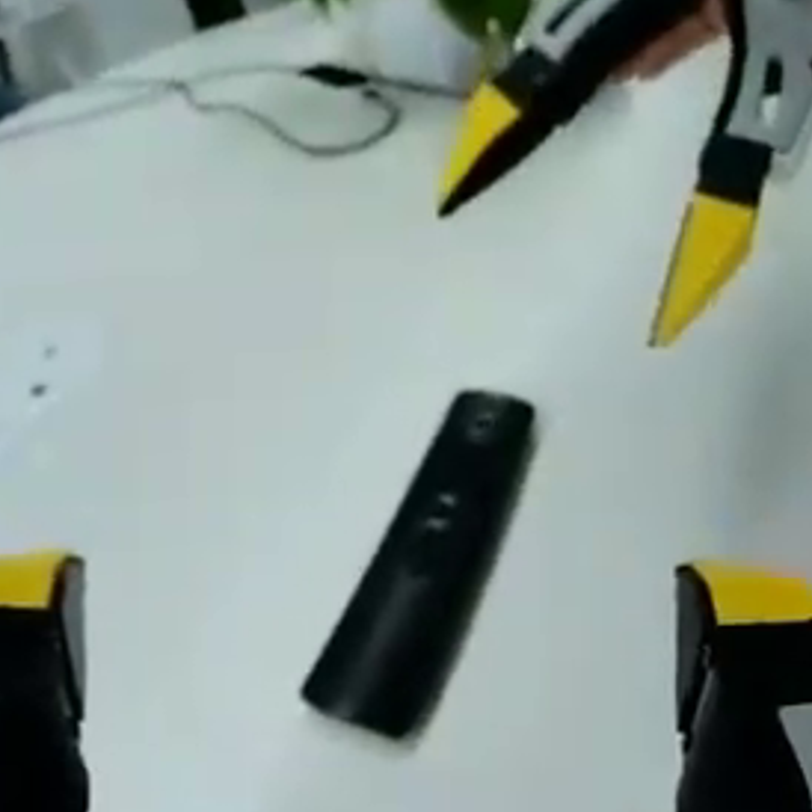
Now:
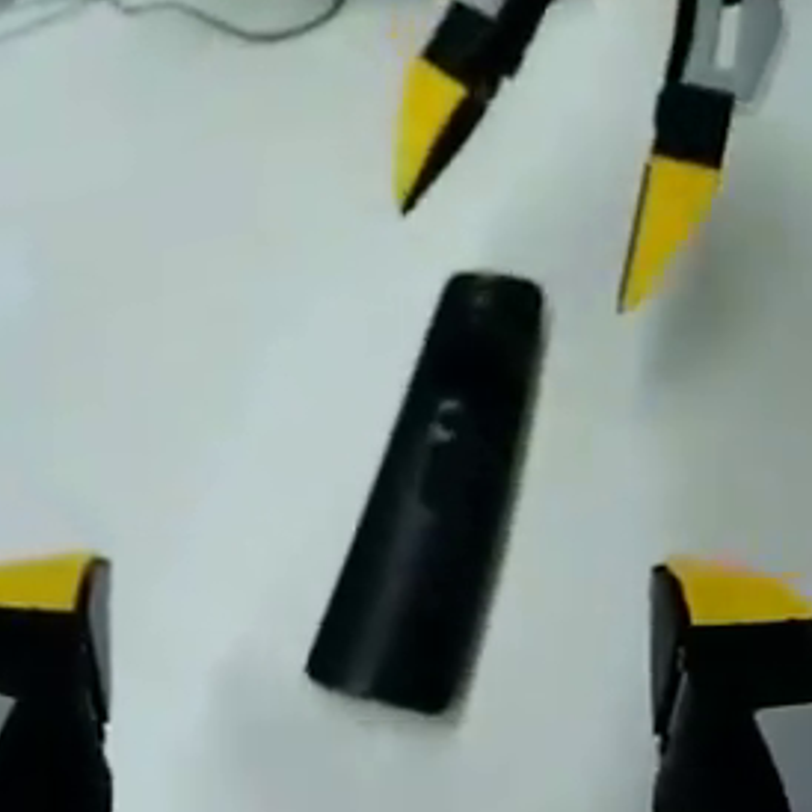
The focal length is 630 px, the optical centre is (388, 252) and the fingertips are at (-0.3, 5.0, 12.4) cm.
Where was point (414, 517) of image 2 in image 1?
[406, 586]
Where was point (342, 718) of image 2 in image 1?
[328, 741]
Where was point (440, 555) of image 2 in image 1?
[424, 614]
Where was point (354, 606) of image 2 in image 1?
[348, 646]
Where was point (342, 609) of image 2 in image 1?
[338, 647]
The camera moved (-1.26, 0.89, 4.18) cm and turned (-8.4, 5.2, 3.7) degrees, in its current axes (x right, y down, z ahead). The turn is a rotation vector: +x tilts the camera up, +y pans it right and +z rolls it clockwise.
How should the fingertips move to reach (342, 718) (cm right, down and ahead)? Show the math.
In image 1: (328, 741)
Lens distortion: too large to triangulate
Depth ≈ 12.9 cm
Right of the camera ≈ -1.2 cm
Down from the camera ≈ 12.0 cm
Offset = (right, down, depth) − fingertips = (-1.2, 12.0, 12.9) − (-0.3, 5.0, 12.4) = (-0.9, 7.0, 0.5) cm
Between the fingers? no
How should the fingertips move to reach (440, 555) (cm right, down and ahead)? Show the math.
In image 1: (424, 614)
Lens distortion: too large to triangulate
Depth ≈ 15.3 cm
Right of the camera ≈ 1.4 cm
Down from the camera ≈ 8.0 cm
Offset = (right, down, depth) − fingertips = (1.4, 8.0, 15.3) − (-0.3, 5.0, 12.4) = (1.7, 3.0, 2.9) cm
Between the fingers? no
